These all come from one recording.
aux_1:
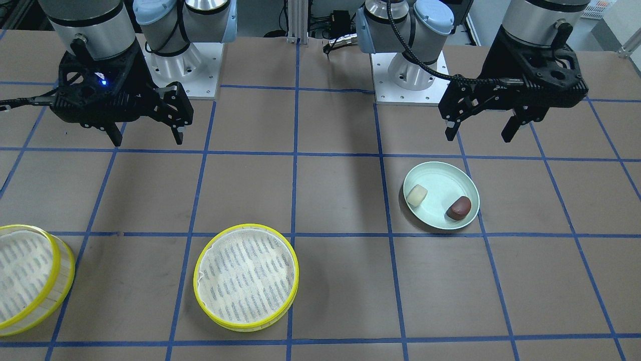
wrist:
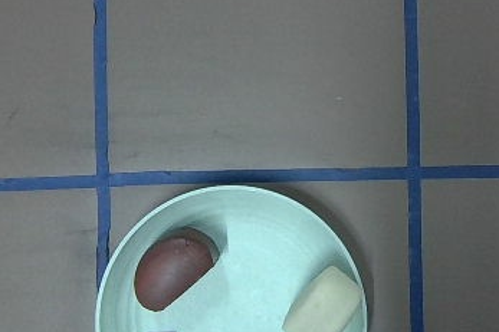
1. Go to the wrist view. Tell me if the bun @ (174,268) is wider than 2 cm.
yep
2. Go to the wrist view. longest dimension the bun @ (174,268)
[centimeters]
about 6.3 cm
